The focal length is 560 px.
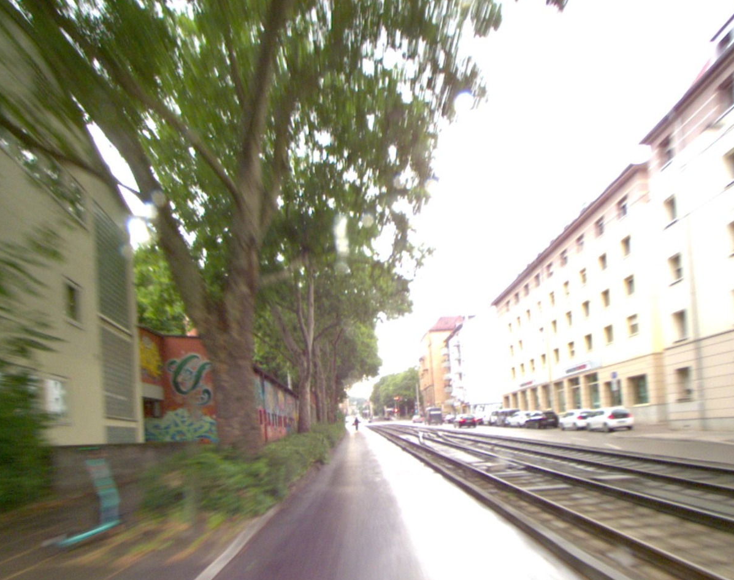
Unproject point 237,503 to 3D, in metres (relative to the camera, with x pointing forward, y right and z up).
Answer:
(8.30, -2.06, -3.27)

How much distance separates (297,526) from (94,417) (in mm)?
10336

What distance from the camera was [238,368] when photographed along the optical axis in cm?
1052

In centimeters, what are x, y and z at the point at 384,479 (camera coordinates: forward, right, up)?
(1440, 47, -501)

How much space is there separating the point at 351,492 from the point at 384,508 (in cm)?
259

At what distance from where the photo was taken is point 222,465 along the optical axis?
9704 mm

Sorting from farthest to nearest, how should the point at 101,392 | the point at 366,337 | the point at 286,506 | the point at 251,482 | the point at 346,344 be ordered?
the point at 366,337, the point at 346,344, the point at 101,392, the point at 286,506, the point at 251,482

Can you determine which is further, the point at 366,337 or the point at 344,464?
the point at 366,337

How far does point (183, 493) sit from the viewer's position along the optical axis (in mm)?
8057

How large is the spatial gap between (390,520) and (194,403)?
1805cm

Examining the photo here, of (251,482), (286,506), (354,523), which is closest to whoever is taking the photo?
(354,523)

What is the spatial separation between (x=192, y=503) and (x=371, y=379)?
228ft

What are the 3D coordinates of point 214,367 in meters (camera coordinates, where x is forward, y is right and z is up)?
(10.53, -2.89, -1.42)

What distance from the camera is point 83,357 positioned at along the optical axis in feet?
51.8

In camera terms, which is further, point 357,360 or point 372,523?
point 357,360

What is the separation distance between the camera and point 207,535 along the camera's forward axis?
23.0ft

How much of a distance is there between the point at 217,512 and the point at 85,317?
1077 centimetres

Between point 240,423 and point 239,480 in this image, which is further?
point 240,423

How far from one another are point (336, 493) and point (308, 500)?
1210mm

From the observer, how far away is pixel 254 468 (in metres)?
10.0

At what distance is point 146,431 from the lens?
79.4ft

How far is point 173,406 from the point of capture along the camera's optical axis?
2451 cm

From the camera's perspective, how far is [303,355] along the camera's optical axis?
26603 millimetres
